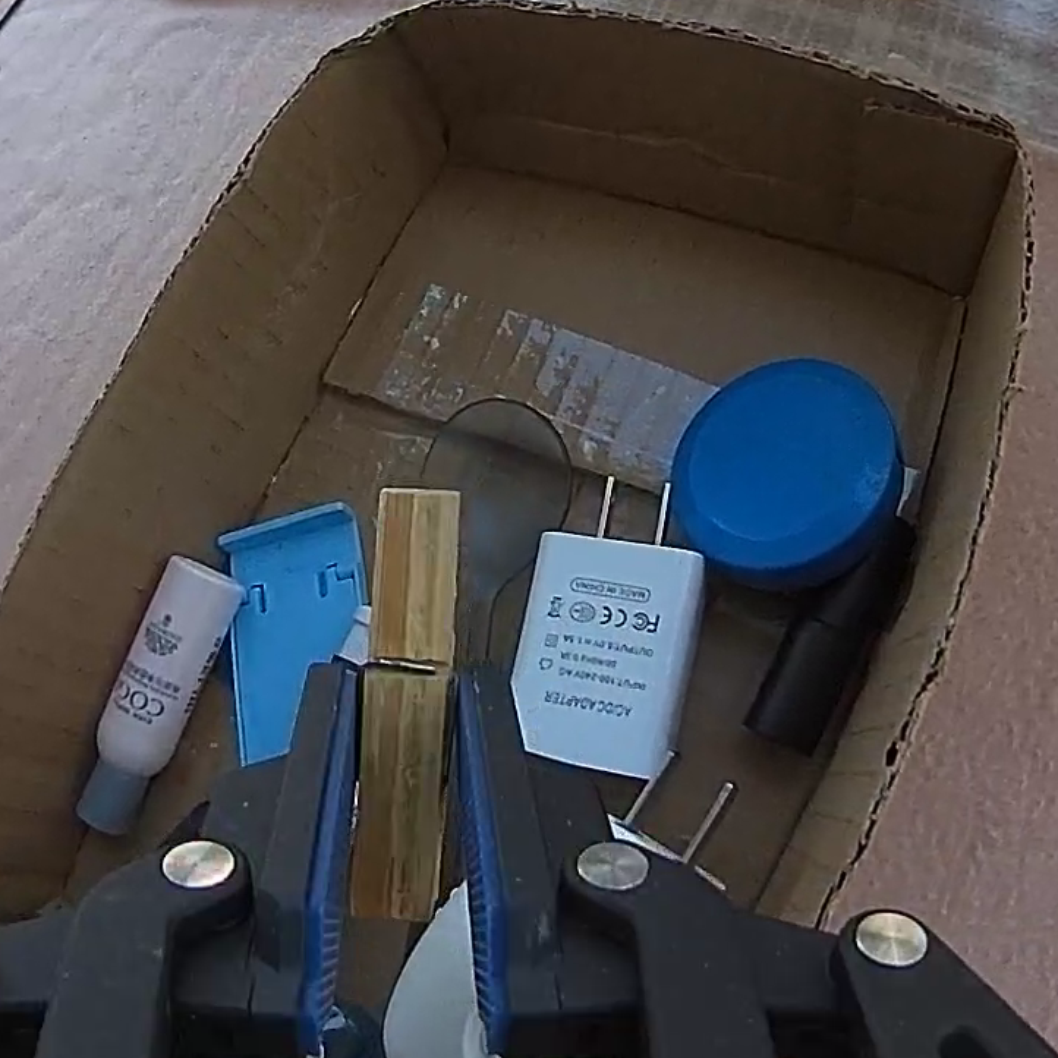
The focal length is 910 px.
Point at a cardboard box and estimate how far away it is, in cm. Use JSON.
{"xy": [575, 216], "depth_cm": 23.7}
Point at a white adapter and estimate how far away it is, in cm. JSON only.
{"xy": [616, 613], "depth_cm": 17.4}
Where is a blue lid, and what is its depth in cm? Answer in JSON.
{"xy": [786, 474], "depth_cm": 17.0}
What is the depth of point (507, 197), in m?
0.25
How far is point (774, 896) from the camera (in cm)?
14.8
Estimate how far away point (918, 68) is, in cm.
22.6
